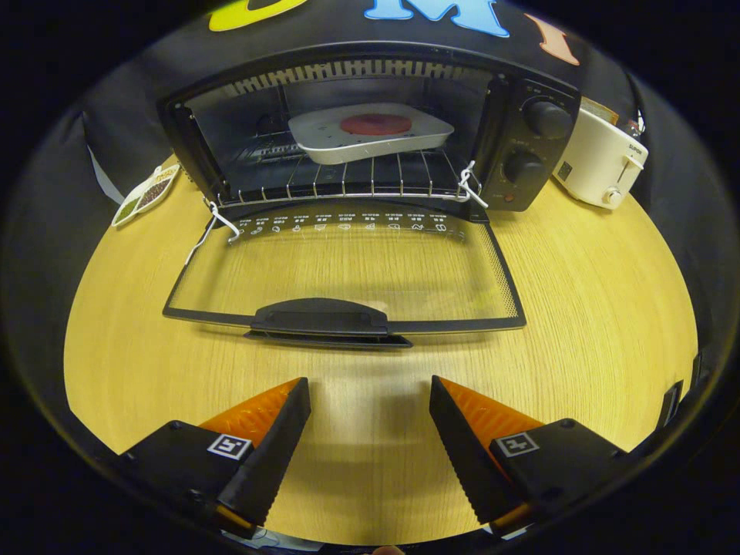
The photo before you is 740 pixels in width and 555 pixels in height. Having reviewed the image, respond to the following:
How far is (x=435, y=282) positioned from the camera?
0.620 feet

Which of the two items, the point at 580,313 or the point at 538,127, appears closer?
the point at 538,127

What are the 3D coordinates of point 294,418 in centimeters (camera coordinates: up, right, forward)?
(-8.6, -4.1, 10.7)

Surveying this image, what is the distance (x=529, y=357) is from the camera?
14.9 cm

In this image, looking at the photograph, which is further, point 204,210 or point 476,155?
point 204,210

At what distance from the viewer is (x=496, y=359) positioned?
152 mm

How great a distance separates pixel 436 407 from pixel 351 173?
0.680ft

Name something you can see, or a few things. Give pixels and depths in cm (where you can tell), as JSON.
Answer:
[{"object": "white toaster", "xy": [598, 162]}, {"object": "wooden table", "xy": [606, 324]}, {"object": "wire rack", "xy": [344, 181]}, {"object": "toaster oven", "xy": [367, 139], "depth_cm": 19.9}]

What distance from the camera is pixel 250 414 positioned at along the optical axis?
9.1cm

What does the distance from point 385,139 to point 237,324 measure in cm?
21.1

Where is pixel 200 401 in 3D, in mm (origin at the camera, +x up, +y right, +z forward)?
(-111, -136, 136)

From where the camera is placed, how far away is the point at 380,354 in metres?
0.164

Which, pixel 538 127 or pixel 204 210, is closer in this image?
pixel 538 127

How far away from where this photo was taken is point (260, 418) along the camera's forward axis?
8.9cm

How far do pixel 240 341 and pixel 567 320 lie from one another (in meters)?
0.274

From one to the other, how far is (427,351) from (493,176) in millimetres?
167

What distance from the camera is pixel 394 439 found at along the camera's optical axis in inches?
4.93

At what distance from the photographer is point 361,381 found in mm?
153
